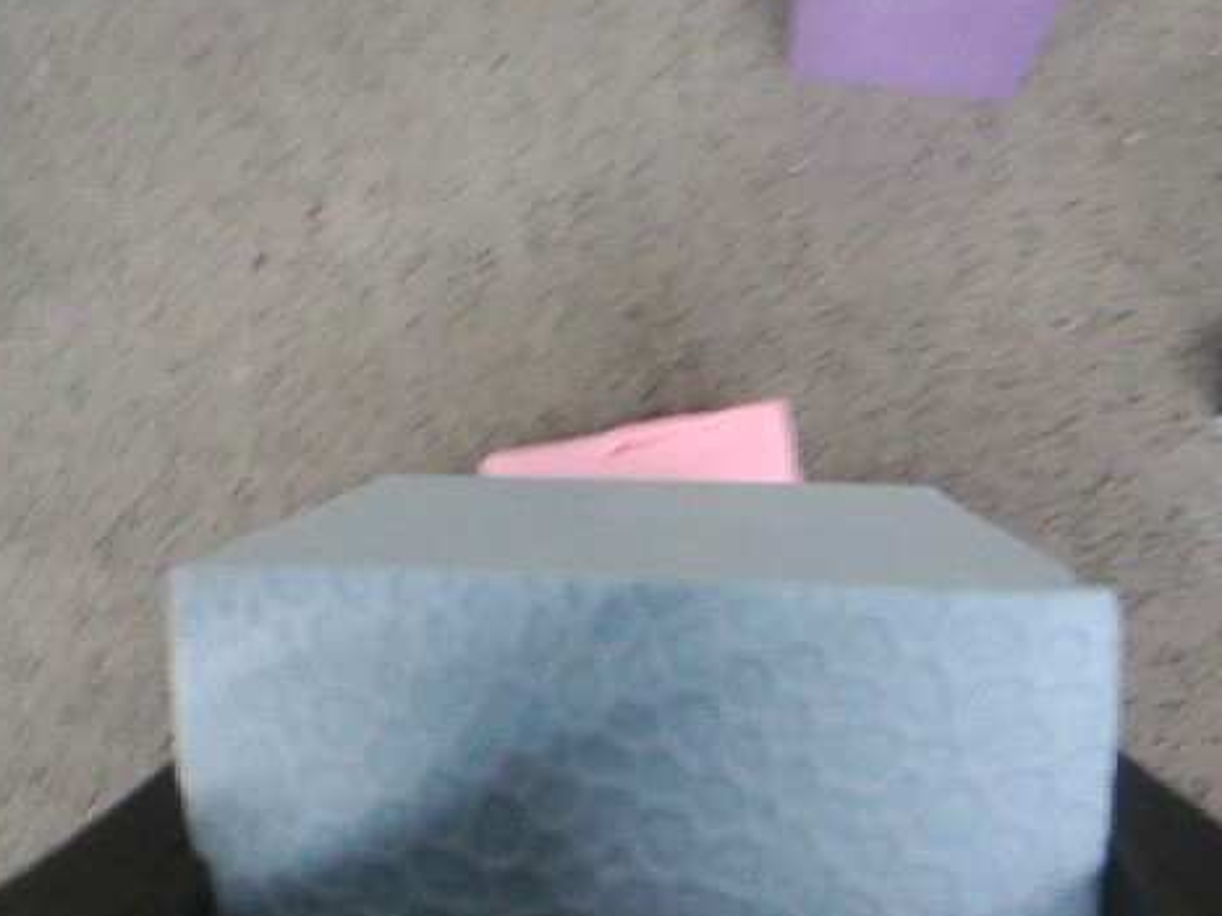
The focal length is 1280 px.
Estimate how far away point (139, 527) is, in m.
0.32
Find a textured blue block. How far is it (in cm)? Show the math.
Pixel: (650, 841)
Endpoints: (189, 811), (1108, 811)
Size in the image = 1108 - 189 = 919 px
Physical size: about 5.9 cm
Depth = focal length * physical size / size in the image = 1280 * 5.9 / 919 = 8.2 cm
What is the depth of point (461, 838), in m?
0.08
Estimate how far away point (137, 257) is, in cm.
33.5
